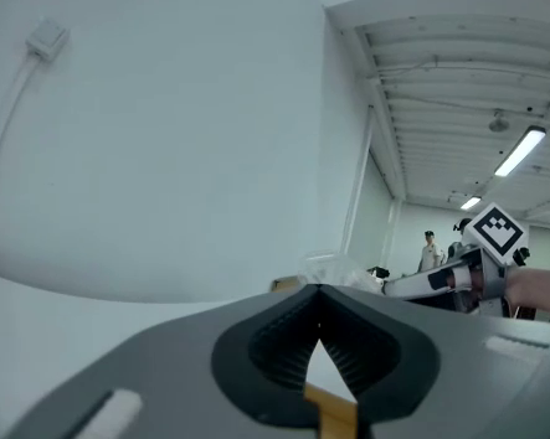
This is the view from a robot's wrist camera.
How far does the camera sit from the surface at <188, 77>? 47.1 centimeters from the camera.
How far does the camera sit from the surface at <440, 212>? 353.7 centimeters from the camera.
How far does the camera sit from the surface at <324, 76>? 93.0 centimeters from the camera.
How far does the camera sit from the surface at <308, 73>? 82.7 centimeters from the camera.
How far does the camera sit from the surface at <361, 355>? 7.2 centimeters from the camera.
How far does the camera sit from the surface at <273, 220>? 90.4 centimeters from the camera.
